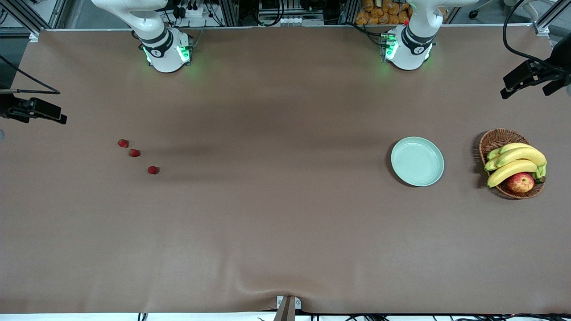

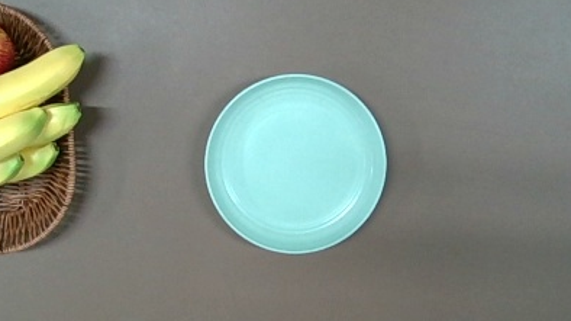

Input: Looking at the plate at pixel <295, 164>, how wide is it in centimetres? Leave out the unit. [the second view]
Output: 20.1
